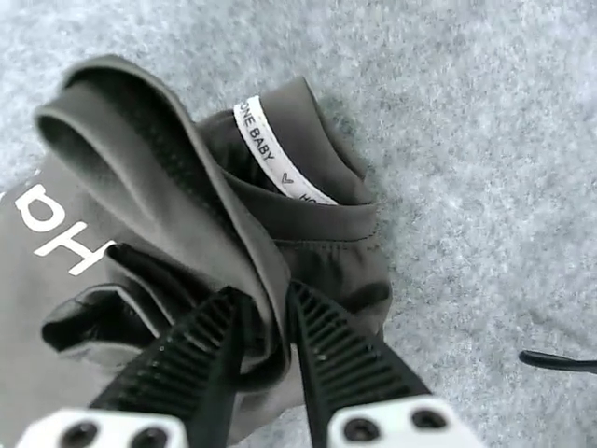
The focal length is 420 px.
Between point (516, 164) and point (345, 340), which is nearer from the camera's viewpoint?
point (345, 340)

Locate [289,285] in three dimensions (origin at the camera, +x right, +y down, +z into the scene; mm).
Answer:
(1, 19, 124)

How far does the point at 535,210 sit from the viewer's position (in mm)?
188

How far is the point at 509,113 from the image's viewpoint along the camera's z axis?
181mm

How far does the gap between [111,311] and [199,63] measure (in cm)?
10.4

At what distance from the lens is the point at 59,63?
6.73 inches

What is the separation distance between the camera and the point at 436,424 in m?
0.075

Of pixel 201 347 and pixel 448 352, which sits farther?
pixel 448 352

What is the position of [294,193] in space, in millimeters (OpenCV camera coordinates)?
(3, -9, 151)

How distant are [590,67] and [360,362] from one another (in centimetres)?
17.3

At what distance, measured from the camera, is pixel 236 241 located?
0.116 meters

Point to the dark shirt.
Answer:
(139, 186)

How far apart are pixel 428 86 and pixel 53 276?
0.173 metres

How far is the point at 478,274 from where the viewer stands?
0.190m

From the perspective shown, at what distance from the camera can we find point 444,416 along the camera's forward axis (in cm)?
7.5

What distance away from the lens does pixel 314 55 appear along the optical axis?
17.5 centimetres

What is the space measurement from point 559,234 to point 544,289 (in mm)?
26

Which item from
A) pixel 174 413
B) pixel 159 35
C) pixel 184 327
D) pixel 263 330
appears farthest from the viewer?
pixel 159 35
